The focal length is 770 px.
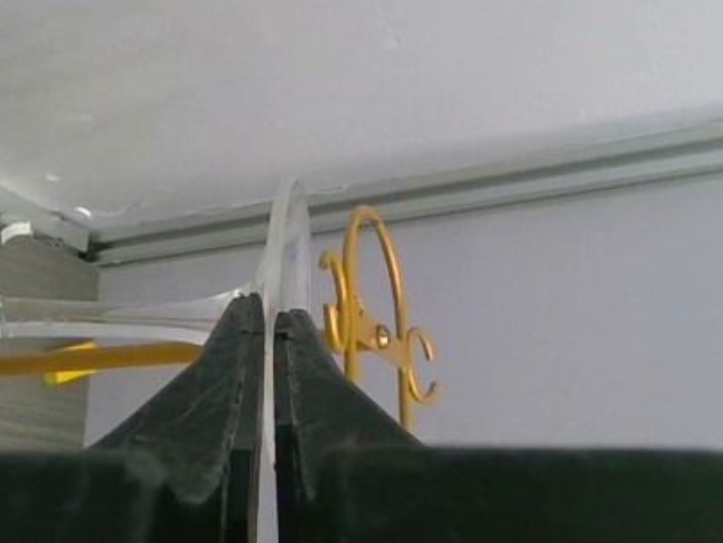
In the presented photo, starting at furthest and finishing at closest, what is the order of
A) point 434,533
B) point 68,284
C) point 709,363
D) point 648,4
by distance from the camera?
1. point 68,284
2. point 709,363
3. point 648,4
4. point 434,533

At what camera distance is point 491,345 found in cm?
58.3

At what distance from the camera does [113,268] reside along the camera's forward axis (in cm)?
70.3

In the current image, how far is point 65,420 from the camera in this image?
0.608 meters

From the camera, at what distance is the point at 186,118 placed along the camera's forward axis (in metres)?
0.496

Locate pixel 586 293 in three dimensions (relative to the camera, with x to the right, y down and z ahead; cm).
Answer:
(15.9, 1.5, 57.2)

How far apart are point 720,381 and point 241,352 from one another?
1.632 feet

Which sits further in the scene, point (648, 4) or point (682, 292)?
point (682, 292)

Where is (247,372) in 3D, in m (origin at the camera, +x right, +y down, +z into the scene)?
(-0.015, 0.013, 0.099)

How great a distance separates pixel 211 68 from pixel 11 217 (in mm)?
239

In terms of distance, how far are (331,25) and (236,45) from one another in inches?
2.18

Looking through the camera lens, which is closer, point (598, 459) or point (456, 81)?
point (598, 459)

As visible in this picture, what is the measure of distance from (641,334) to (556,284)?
6.6 cm

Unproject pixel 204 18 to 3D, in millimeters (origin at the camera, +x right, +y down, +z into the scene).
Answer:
(-83, -134, 395)

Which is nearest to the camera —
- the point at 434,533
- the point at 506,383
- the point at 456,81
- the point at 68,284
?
the point at 434,533

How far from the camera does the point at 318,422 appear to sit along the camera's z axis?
84mm

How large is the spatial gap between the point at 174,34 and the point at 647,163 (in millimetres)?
342

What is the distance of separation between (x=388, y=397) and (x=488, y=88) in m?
0.245

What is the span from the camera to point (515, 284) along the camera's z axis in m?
0.589

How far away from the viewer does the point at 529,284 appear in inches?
23.08

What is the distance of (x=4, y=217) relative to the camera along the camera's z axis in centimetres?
56.8

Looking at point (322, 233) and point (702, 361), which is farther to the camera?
point (322, 233)

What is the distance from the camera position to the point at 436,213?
61.3 cm
